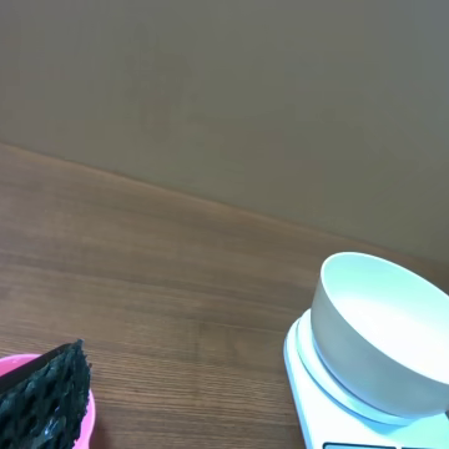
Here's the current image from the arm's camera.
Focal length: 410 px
Q: Q: lateral offset of the bowl at <391, 337> from the end effector's fingertips. In inches, please.
A: right 4.3 in
Q: Tell me how far into the scene the bowl at <391, 337> sits, measured from the camera. In inches, please.
A: about 16.4 in
